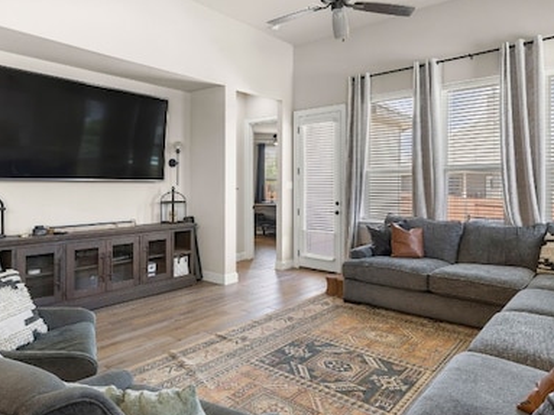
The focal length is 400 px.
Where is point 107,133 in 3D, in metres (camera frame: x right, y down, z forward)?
(-1.86, -0.83, 4.48)

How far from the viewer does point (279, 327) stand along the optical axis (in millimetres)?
3473

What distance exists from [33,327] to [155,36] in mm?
3155

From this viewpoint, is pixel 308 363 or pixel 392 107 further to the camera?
pixel 392 107

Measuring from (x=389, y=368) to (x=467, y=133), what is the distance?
9.71ft

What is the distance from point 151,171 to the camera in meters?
4.96

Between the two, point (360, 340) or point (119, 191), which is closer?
point (360, 340)

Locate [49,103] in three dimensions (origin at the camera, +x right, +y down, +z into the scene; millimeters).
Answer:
(-2228, -1036, 4007)

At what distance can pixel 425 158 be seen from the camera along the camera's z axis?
4.58 meters

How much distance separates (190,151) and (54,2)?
2334 mm

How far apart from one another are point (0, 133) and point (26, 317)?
7.74ft

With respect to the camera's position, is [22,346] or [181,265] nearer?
[22,346]

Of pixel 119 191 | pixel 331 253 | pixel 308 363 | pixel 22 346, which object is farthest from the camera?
pixel 331 253

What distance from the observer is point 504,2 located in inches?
161

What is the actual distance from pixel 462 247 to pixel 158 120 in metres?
3.77

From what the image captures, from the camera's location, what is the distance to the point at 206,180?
5.22 metres

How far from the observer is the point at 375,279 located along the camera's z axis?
154 inches

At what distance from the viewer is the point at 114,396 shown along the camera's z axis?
103 cm

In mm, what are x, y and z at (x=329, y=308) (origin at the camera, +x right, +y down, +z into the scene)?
(524, 991, 3971)

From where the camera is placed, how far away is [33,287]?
3890 millimetres

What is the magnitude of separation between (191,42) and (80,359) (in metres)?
3.76

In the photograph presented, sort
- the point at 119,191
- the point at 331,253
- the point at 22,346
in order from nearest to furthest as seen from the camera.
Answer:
the point at 22,346 < the point at 119,191 < the point at 331,253

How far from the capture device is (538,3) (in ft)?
12.7
